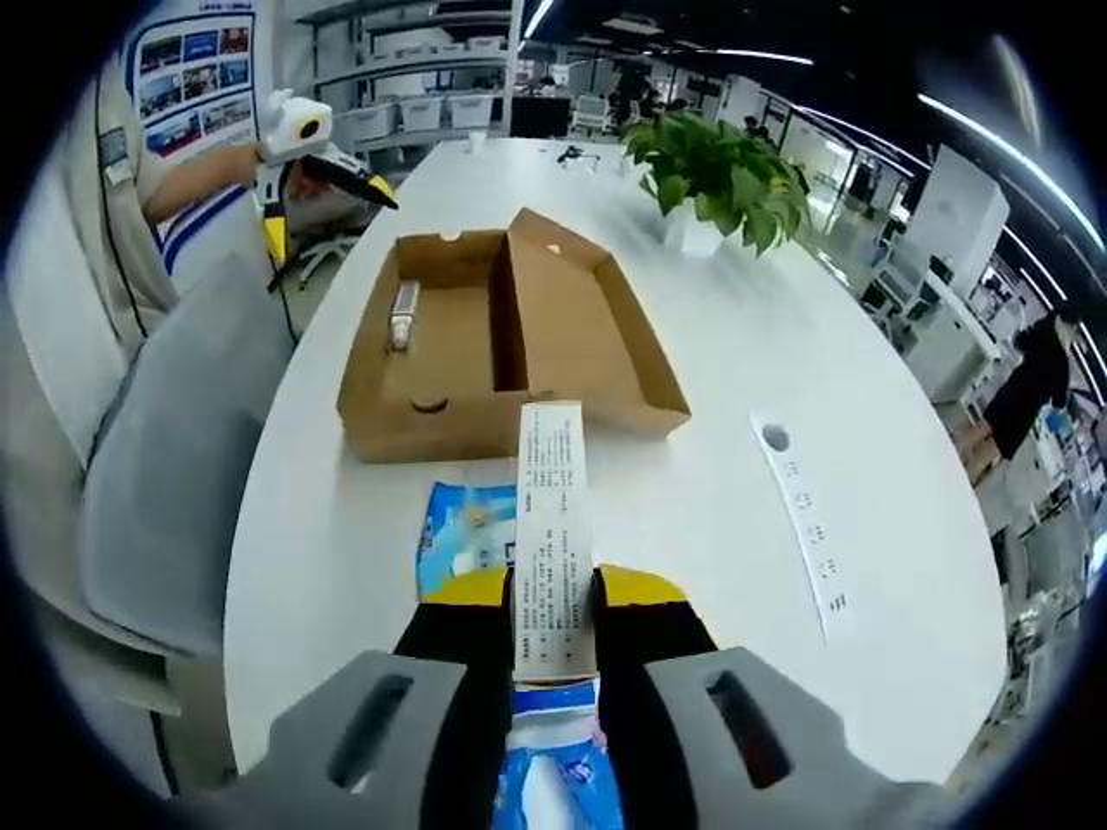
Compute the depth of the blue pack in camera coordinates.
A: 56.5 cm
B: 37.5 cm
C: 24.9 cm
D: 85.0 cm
C
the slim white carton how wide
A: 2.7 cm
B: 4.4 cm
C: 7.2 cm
A
